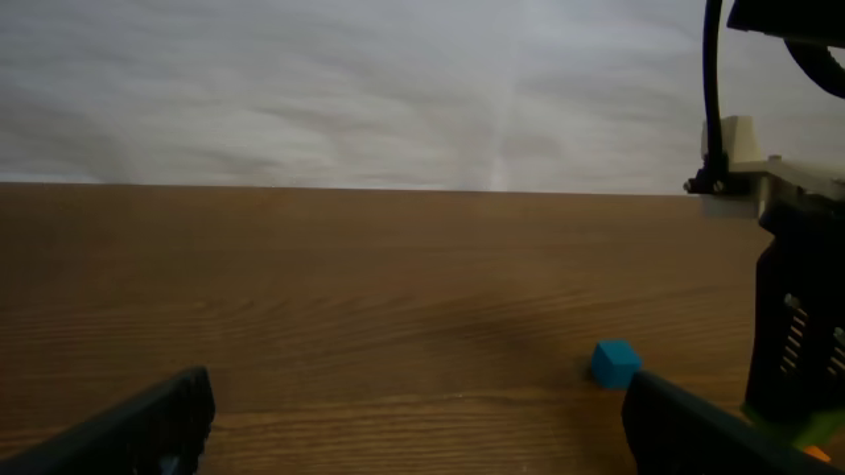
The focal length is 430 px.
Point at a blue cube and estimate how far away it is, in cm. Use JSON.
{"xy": [614, 363], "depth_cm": 33.0}
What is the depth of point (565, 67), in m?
0.60
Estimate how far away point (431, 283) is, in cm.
44.6
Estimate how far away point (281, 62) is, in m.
0.54
